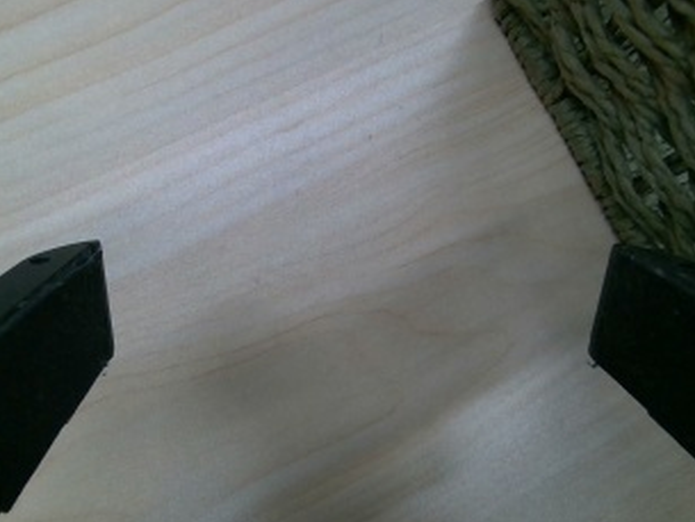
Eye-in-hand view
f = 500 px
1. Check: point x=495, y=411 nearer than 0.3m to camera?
Yes
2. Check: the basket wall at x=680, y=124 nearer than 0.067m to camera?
No
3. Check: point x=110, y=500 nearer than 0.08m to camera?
No
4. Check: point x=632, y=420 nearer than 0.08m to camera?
No
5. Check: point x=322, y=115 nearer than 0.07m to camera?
No
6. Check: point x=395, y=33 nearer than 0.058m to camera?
No
